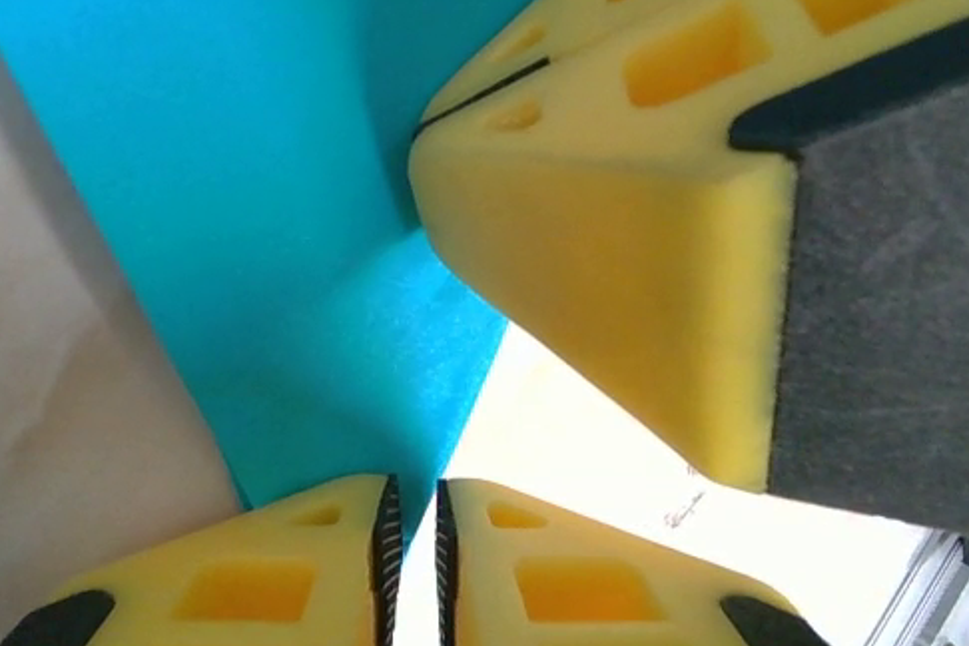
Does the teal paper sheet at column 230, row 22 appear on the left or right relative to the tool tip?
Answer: left
